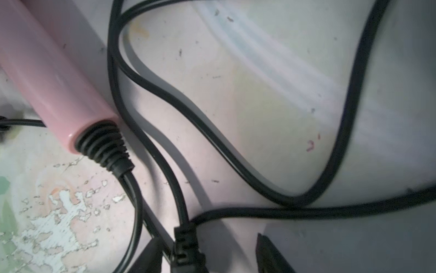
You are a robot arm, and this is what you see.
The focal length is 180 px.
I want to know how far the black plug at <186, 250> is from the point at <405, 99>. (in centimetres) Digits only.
12
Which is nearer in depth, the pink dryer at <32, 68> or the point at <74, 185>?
pink dryer at <32, 68>
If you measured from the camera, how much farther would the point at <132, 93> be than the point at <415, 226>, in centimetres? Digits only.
3
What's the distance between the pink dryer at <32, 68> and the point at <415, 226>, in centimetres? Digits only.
20
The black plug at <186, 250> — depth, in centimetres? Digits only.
9
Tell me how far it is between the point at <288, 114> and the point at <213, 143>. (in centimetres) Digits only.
4
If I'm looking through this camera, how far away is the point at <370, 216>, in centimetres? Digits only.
9
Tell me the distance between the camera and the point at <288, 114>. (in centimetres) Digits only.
10
